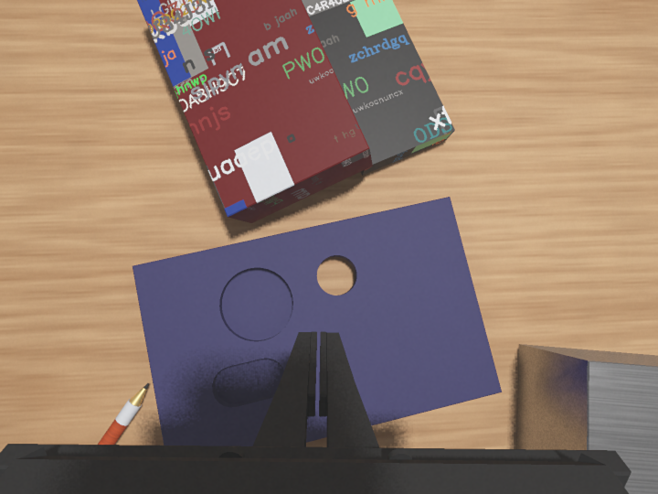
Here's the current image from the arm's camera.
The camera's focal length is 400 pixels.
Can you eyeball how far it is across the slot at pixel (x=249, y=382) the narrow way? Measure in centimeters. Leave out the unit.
2.1
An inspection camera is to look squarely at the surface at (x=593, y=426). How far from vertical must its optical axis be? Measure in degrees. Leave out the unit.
1
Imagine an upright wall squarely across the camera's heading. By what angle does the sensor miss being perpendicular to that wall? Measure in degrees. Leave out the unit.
7
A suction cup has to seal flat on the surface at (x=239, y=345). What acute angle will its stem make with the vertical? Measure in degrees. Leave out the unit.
0
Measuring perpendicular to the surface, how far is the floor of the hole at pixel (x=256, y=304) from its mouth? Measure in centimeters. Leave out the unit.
0.6
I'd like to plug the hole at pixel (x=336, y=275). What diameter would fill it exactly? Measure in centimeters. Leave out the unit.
2.2
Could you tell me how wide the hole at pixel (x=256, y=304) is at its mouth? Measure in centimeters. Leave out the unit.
4.0
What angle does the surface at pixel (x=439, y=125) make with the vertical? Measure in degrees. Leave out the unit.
90
